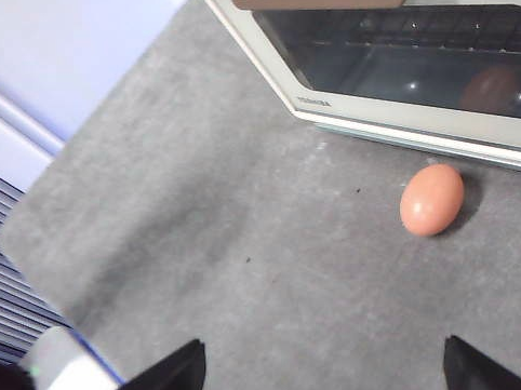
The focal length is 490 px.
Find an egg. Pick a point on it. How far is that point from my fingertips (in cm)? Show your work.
Where the fingertips would meet: at (328, 353), depth ≈ 12.3 cm
Egg: at (435, 193), depth ≈ 35.4 cm
Ahead = object depth − fingertip depth = 35.4 − 12.3 = 23.1 cm
Right of the fingertips ≈ 8.0 cm
Down from the fingertips ≈ -6.0 cm
Total distance = √(ahead² + right² + down²) = √(23.1² + 8.0² + (-6.0)²) = 25.2 cm
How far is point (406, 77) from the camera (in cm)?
44.5
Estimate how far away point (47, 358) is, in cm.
50.8
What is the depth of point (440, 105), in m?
0.350
